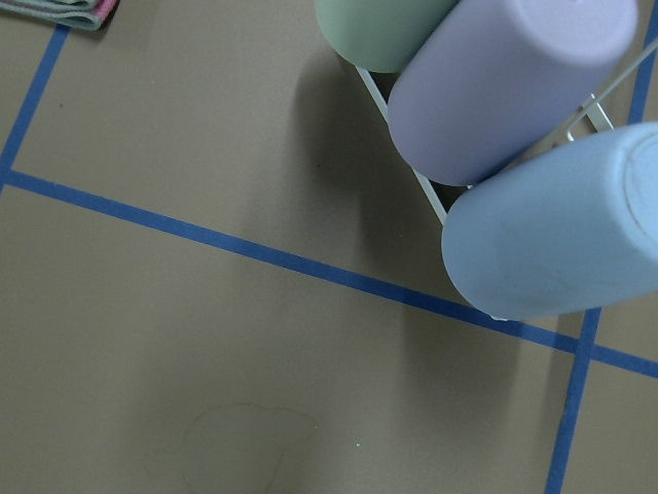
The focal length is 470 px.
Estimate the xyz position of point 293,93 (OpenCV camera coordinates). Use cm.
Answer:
(-2.4, -10.4, 32.5)

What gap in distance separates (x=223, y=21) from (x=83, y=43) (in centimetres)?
9.7

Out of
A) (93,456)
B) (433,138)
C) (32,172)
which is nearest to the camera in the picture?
(433,138)

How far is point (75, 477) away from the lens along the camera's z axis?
11.38 inches

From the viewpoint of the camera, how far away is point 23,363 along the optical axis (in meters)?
0.297

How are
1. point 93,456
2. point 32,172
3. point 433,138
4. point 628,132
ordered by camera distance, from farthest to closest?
point 32,172 > point 93,456 > point 433,138 > point 628,132

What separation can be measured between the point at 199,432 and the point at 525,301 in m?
0.209

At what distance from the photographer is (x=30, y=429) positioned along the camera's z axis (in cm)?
29.2

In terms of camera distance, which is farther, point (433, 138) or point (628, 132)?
point (433, 138)

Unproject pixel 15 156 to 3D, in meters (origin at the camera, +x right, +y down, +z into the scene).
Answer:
(-0.208, -0.059, 0.314)

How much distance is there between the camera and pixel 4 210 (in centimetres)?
30.9

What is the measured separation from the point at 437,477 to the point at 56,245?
28.4 cm

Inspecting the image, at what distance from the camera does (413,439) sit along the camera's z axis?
0.297 meters

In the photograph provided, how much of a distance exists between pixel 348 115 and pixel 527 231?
0.565ft

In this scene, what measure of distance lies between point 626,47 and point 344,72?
0.191 metres

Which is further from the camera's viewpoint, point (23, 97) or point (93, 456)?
point (23, 97)

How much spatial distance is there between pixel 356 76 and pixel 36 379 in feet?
0.939

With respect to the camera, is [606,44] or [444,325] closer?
[606,44]

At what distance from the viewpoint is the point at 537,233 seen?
0.602 feet

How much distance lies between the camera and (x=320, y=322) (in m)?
0.305

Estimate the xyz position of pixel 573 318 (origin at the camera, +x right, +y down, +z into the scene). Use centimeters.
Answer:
(16.0, 4.8, 31.0)

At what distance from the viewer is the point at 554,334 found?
30.8 cm

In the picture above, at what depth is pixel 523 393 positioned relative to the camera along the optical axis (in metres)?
0.303
